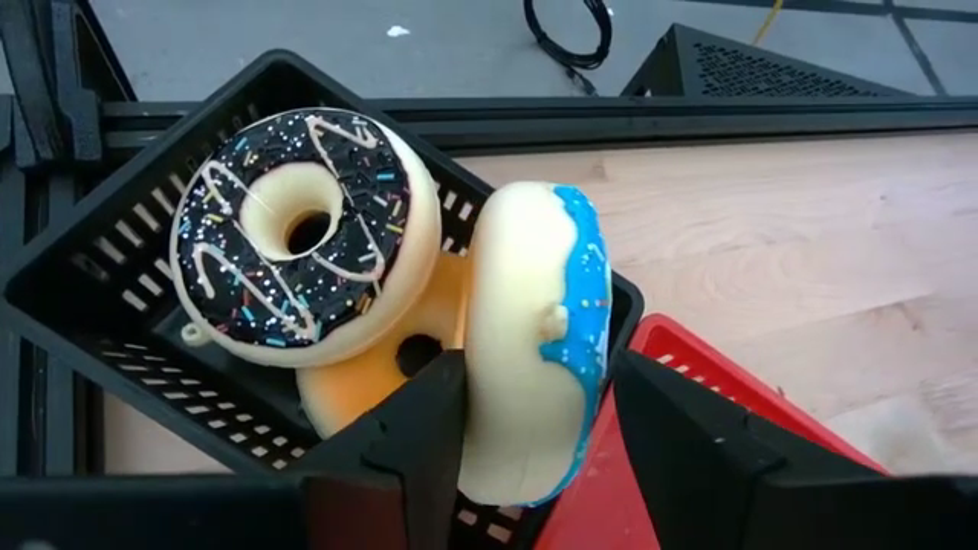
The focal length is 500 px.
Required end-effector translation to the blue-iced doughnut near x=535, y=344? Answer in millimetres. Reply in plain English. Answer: About 2 mm to the left, 13 mm up and 15 mm back.
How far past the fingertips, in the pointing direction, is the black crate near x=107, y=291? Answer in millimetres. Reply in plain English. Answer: Roughly 44 mm ahead of the tips.
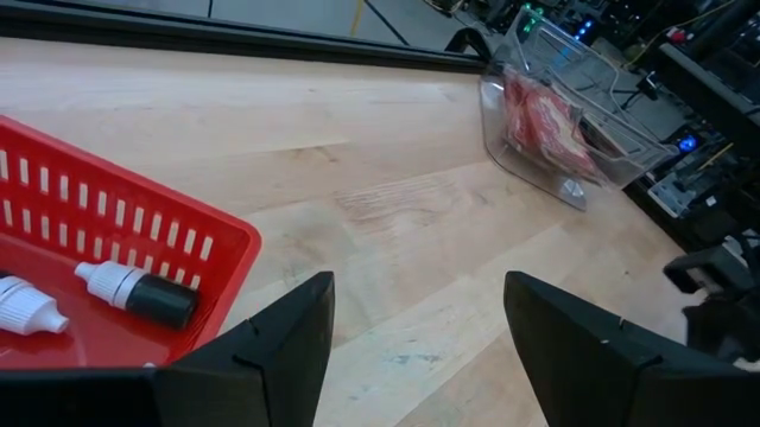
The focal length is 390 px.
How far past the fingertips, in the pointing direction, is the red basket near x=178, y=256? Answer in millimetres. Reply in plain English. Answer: Roughly 49 mm ahead of the tips.
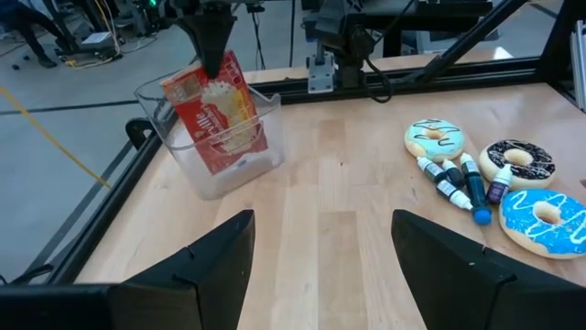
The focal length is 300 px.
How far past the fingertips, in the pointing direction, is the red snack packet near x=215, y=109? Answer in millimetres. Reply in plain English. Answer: Roughly 295 mm ahead of the tips.
